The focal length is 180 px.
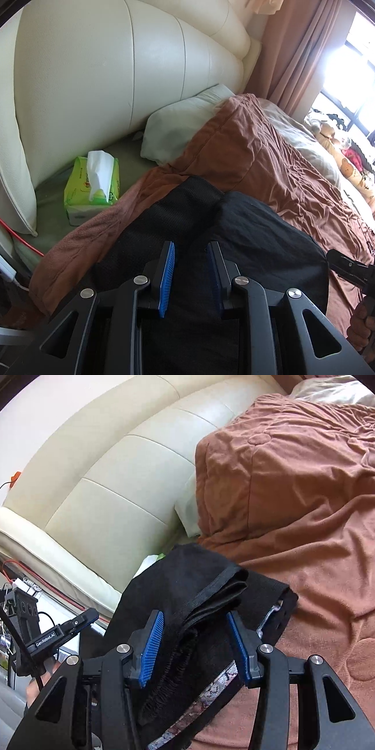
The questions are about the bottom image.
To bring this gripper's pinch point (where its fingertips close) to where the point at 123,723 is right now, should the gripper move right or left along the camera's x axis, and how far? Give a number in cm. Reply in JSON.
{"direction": "left", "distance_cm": 2.7}

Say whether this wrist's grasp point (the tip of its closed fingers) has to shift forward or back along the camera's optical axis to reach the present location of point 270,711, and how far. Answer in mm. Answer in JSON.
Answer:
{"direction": "back", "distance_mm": 85}

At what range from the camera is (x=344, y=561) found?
17.2cm

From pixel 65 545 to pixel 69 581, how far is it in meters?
0.11

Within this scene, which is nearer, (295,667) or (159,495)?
(295,667)

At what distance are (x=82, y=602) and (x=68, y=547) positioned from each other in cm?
16.9

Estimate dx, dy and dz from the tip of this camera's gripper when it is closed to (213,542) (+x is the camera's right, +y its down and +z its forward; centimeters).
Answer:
(4.8, -8.6, 26.1)

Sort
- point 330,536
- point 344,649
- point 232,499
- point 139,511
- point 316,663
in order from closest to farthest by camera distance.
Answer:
point 316,663 < point 344,649 < point 330,536 < point 232,499 < point 139,511

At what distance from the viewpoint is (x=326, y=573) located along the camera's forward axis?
0.18m

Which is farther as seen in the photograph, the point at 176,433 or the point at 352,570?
the point at 176,433

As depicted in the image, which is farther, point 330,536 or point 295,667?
point 330,536

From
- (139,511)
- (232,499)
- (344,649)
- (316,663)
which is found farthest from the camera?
(139,511)

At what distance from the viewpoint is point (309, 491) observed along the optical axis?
0.697ft

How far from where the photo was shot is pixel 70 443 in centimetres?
40.0

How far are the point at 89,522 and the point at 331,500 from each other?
534 mm

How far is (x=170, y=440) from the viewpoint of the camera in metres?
0.49

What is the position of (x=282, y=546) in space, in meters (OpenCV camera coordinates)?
(0.147, -0.026, 0.258)

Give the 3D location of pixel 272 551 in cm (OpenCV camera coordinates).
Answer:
(13.5, -1.9, 27.2)

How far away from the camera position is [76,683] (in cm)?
5.2

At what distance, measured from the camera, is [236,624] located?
0.10 m

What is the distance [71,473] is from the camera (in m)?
0.43

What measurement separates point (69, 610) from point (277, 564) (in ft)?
1.93

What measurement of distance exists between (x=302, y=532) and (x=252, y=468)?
5.18 inches

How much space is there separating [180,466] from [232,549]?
1.076 ft

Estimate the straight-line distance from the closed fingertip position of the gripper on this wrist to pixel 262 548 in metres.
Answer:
0.21

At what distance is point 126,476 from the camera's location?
1.505 ft

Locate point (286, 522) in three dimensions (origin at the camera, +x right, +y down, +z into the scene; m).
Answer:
(0.153, -0.065, 0.255)
